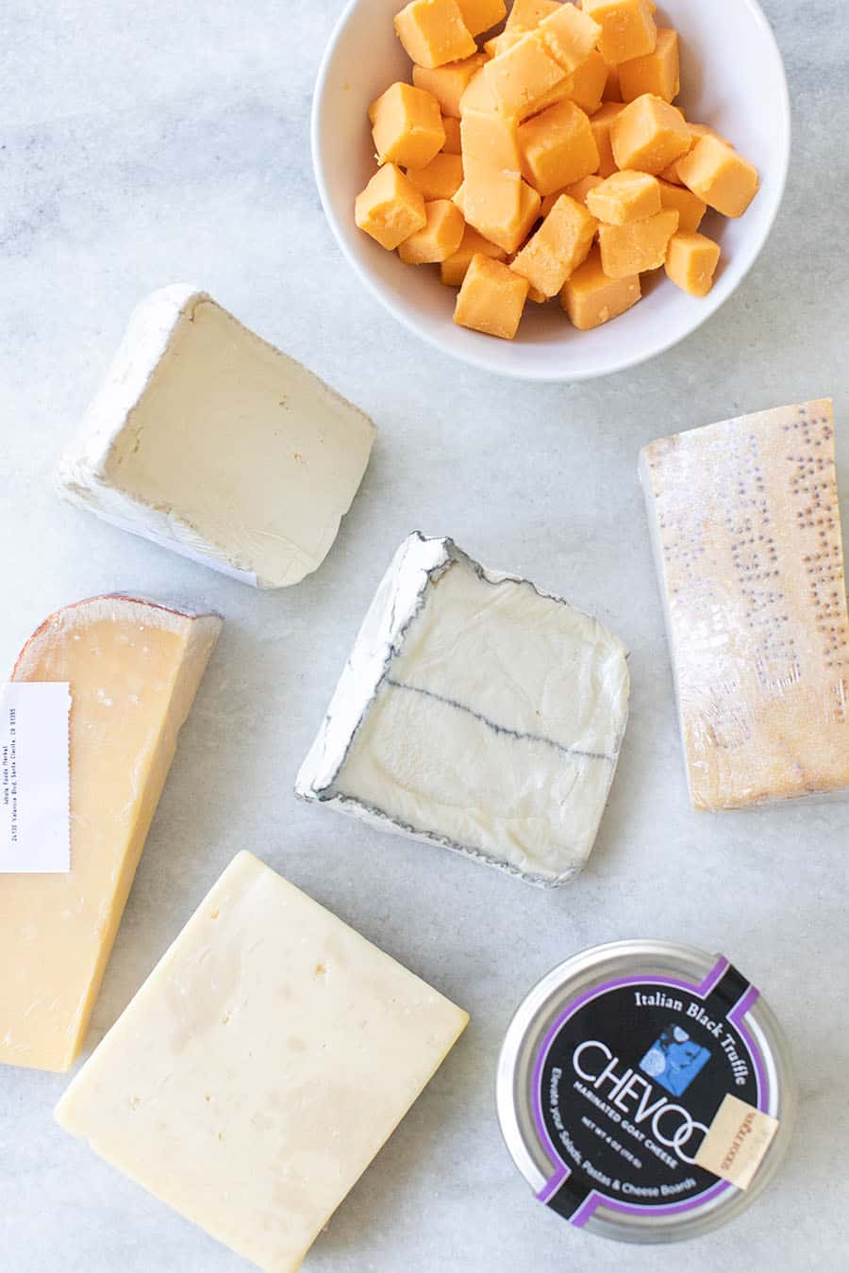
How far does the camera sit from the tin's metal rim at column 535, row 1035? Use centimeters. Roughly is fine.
41 cm.

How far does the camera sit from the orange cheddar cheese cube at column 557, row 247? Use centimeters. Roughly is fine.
41 cm.

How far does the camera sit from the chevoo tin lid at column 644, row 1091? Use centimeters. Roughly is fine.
41 cm.

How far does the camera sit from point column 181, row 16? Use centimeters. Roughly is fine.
48 cm.

